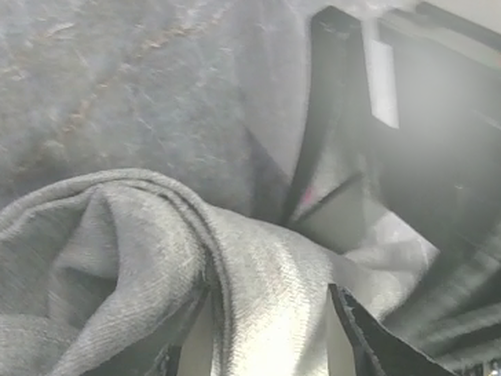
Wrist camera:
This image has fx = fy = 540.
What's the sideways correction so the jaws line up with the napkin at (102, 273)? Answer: left: 5 cm
